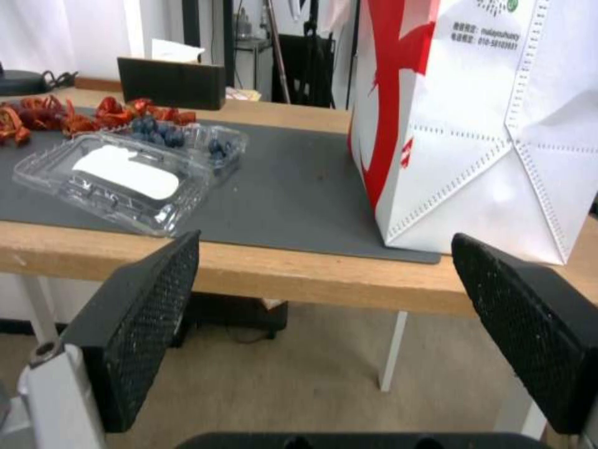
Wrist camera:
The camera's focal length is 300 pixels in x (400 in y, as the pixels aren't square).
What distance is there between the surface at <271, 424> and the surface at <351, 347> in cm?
43.2 cm

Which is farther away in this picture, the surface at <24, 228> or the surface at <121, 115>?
the surface at <121, 115>

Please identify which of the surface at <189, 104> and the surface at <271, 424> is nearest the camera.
the surface at <189, 104>

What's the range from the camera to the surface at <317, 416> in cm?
108.7 cm

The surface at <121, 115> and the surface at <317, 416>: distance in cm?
94.4 cm

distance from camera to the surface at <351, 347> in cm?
131.4 cm

